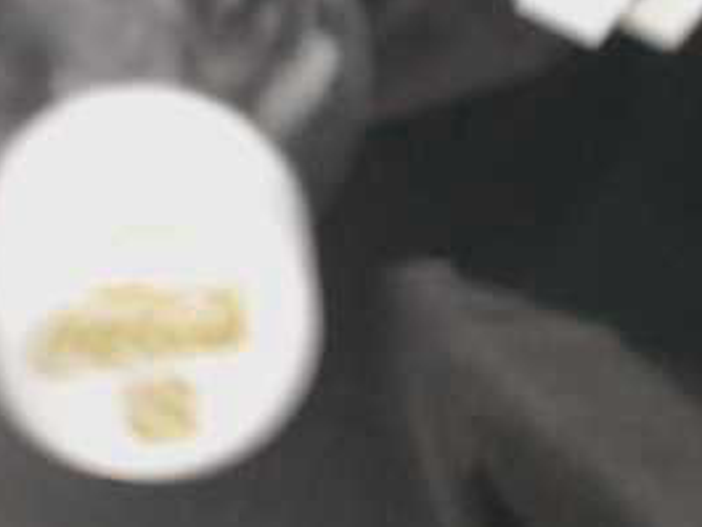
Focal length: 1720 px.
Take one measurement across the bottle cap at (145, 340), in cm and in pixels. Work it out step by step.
Real size ≈ 4.0 cm
Edge pixels: (145, 83), (145, 480)
Apparent size = 480 - 83 = 397 px
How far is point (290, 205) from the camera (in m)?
0.17
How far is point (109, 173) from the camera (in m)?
0.16
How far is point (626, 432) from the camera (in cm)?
10.4
